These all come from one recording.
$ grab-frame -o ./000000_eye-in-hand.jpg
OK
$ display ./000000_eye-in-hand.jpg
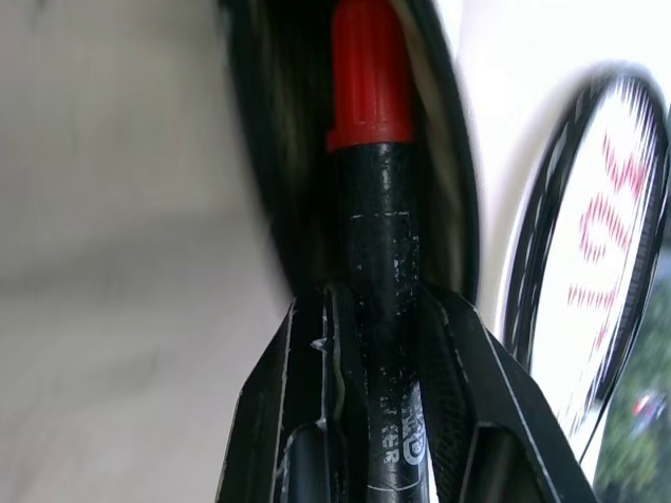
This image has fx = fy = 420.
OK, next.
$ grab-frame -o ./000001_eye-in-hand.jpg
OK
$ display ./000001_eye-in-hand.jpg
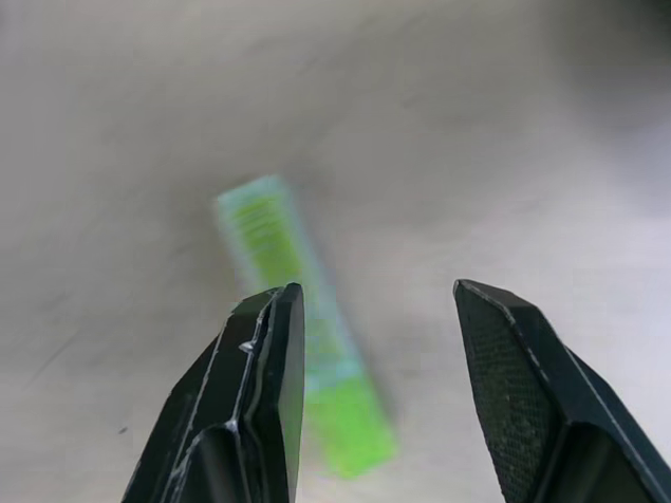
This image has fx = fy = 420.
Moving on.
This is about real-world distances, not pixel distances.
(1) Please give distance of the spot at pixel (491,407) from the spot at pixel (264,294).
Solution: 4.9 centimetres
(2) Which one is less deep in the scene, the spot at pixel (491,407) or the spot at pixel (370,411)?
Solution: the spot at pixel (491,407)
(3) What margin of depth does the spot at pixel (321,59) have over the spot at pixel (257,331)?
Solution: 7.5 centimetres
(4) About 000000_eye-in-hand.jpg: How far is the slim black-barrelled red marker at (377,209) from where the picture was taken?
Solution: 8.8 centimetres
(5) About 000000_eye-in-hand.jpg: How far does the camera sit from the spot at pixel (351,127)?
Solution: 8.8 centimetres
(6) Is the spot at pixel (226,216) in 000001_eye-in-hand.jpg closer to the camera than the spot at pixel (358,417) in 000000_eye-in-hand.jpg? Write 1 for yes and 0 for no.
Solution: 0
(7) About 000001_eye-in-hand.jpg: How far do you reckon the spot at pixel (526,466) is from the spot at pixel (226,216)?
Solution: 10.3 centimetres
